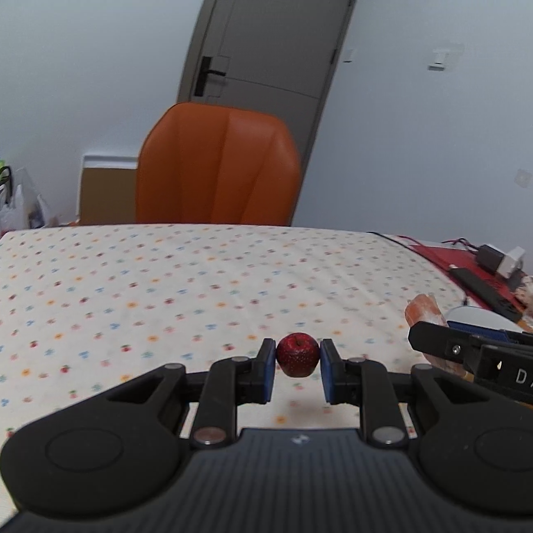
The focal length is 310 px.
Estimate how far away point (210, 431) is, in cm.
6.1
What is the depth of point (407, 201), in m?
1.18
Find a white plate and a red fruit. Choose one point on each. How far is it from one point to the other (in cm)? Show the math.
White plate: at (468, 315), depth: about 33.3 cm
Red fruit: at (297, 350), depth: about 14.6 cm
Gap in the image plane: about 20.9 cm
Depth gap = 33.3 - 14.6 = 18.7 cm
Distance = sqrt(gap in the image plane^2 + depth gap^2) = sqrt(20.9^2 + 18.7^2) = 28.0 cm
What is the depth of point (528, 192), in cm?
71.3
